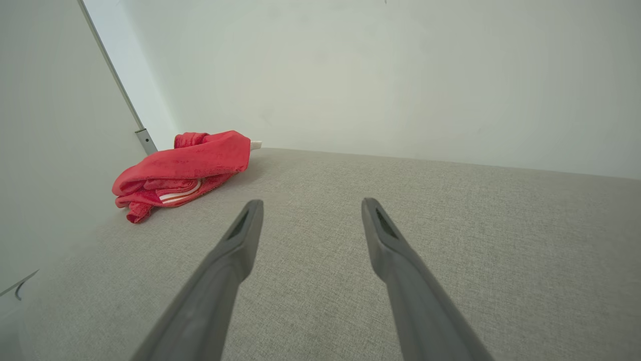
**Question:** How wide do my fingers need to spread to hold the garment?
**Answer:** 0.081 m

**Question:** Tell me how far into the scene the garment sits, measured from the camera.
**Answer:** 0.364 m

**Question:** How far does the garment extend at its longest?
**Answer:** 0.241 m

